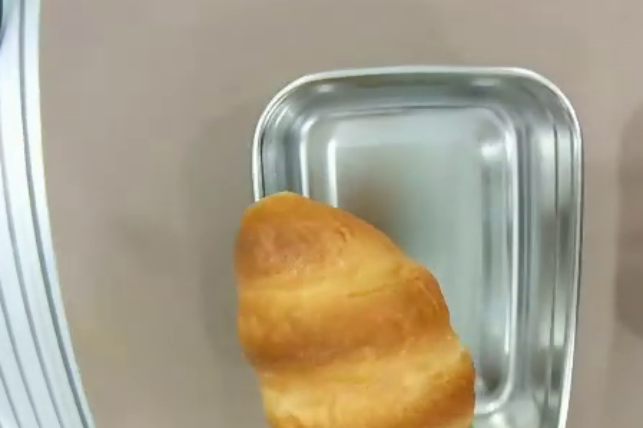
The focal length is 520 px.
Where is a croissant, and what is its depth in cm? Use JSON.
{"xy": [353, 368], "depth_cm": 9.3}
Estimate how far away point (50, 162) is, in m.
0.23
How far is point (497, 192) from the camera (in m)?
0.25
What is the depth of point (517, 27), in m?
0.23
